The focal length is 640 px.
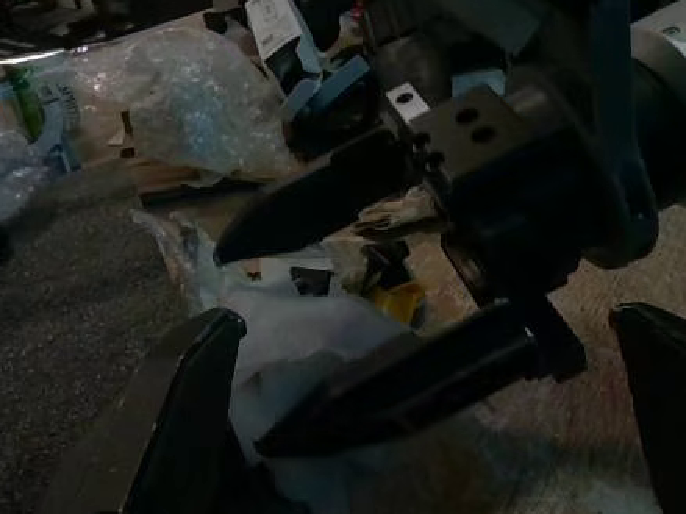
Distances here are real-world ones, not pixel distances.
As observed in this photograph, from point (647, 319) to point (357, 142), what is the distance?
4.89 inches

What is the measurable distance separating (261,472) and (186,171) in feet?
0.630

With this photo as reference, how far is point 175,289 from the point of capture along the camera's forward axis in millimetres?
178

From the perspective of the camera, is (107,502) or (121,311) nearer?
(107,502)

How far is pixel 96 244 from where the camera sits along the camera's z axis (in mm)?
218

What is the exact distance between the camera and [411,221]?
31.3cm

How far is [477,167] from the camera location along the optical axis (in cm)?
14.6

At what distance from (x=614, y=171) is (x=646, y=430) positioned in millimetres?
73

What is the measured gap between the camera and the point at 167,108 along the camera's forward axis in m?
0.329

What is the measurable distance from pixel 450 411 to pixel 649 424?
0.071m

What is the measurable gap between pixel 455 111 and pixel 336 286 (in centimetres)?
8.6

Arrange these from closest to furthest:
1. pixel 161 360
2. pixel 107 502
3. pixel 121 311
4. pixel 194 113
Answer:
pixel 107 502 → pixel 161 360 → pixel 121 311 → pixel 194 113

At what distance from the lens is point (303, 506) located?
7.19 inches

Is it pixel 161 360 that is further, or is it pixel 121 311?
pixel 121 311

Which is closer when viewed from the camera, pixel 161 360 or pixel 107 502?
pixel 107 502

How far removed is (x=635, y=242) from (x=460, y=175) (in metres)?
0.050

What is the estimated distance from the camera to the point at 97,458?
70mm

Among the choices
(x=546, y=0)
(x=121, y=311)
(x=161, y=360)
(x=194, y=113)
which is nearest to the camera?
(x=161, y=360)

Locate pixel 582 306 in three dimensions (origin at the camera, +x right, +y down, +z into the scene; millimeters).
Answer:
(94, 20, 247)

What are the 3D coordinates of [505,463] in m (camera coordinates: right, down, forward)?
(0.048, 0.061, 0.189)

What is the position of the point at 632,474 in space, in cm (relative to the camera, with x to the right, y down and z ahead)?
(8.4, 6.3, 18.1)

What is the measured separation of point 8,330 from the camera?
0.175 m

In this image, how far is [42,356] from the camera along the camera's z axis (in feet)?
0.523
